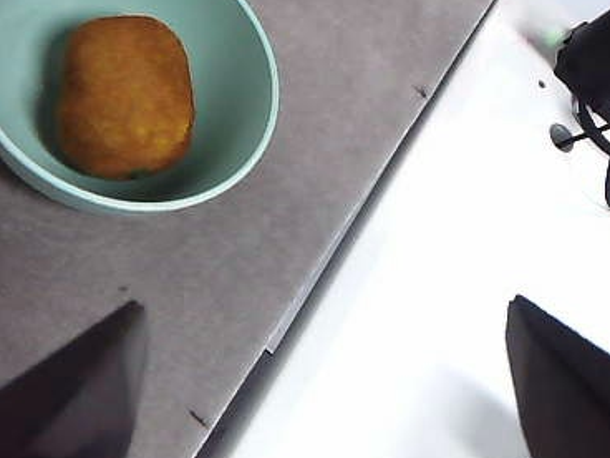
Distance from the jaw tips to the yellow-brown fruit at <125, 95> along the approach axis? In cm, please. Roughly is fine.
Approximately 17 centimetres.
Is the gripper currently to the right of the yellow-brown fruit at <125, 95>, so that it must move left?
Yes
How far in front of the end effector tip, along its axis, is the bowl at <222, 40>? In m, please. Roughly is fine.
That'd be 0.22 metres.
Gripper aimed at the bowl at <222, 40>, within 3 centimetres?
No
